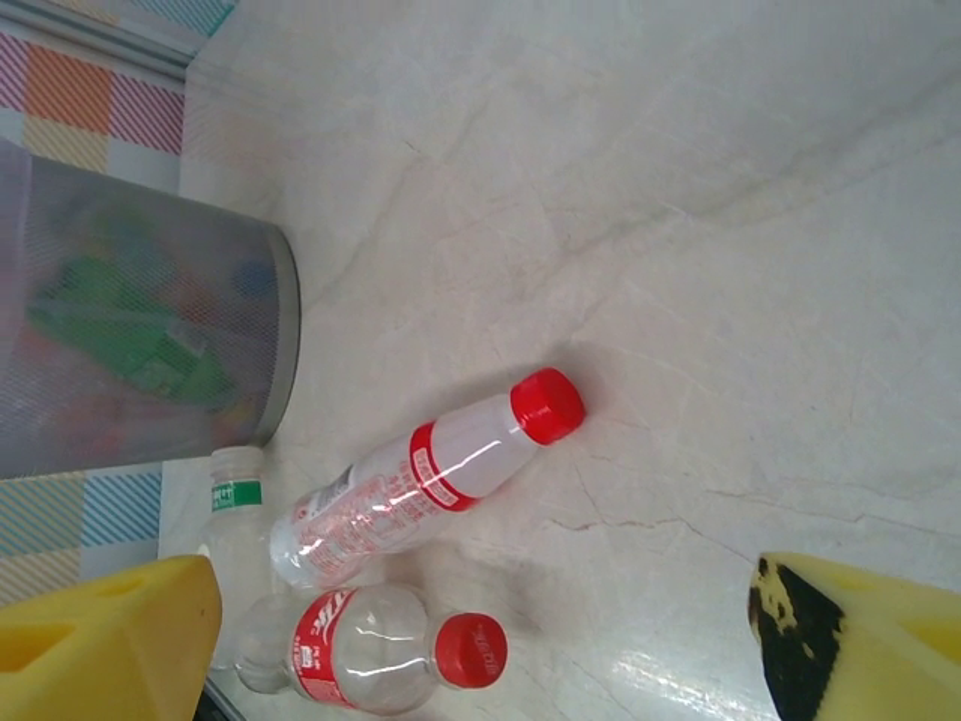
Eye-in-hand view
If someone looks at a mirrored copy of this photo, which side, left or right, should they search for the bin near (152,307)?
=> Right
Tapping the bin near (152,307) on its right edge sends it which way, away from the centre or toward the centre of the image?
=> Away from the centre
